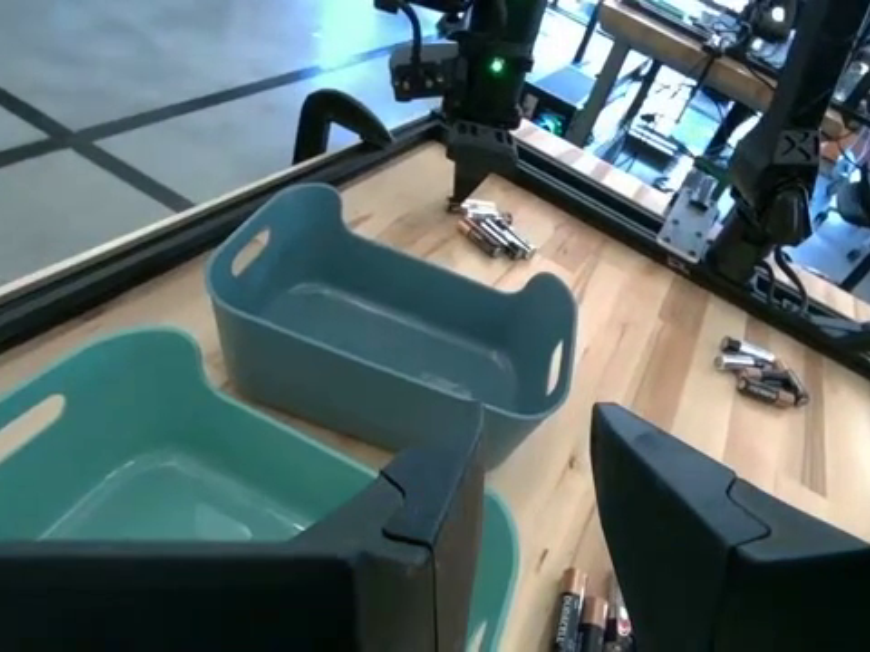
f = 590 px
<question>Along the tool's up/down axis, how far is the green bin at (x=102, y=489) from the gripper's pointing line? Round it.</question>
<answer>Seen from the wrist camera, the green bin at (x=102, y=489) sits off the gripper axis vertically, at 11cm down.</answer>
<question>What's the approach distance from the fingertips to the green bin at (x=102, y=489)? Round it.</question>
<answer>The green bin at (x=102, y=489) lies ahead of the gripper tips, along the gripper axis, by 14cm.</answer>
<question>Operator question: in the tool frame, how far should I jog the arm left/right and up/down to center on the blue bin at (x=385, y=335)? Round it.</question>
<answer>The alignment correction needed for the blue bin at (x=385, y=335) in the gripper frame is 8cm left and 9cm down.</answer>
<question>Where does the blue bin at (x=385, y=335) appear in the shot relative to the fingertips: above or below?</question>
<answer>The blue bin at (x=385, y=335) appears above the fingertips in the shot.</answer>
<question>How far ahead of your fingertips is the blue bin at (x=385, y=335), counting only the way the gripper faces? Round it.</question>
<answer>Moving straight along its axis, the tool tip reaches the level of the blue bin at (x=385, y=335) after 30cm.</answer>
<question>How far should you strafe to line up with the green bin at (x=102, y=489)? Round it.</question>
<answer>Compared with the fingertips, the green bin at (x=102, y=489) sits off to the side by 20cm left.</answer>
